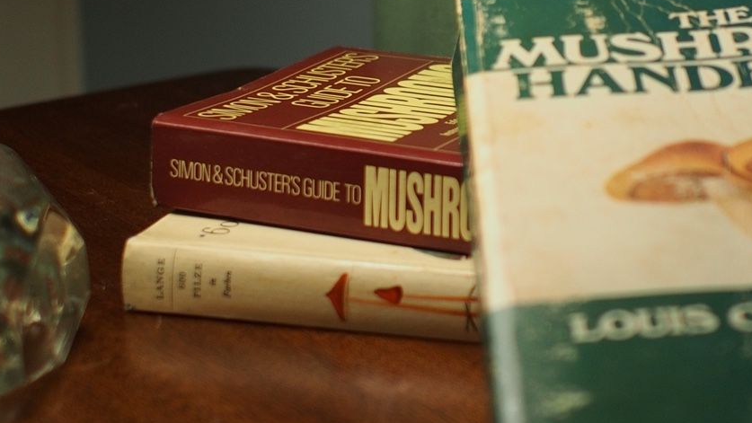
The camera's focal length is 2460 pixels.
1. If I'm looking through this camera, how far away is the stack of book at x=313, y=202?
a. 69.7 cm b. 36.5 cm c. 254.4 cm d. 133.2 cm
a.
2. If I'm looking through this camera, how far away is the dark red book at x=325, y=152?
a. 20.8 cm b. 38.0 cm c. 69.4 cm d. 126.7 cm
c.
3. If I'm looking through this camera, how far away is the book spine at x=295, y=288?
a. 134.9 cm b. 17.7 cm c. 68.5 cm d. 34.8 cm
c.
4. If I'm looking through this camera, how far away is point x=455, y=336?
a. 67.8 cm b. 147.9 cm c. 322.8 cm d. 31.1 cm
a.
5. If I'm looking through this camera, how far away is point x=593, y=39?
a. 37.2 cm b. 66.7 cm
b.
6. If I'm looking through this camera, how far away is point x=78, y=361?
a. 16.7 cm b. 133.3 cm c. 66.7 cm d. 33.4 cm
c.
